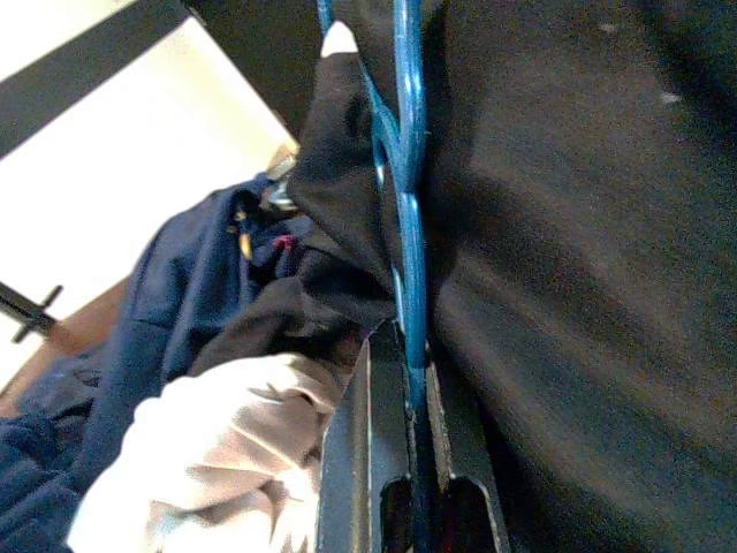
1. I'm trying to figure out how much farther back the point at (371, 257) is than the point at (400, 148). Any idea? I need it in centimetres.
2.4 cm.
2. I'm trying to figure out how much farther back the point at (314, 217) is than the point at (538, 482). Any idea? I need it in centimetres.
4.8 cm.
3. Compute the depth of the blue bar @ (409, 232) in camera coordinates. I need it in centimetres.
8.5 cm.
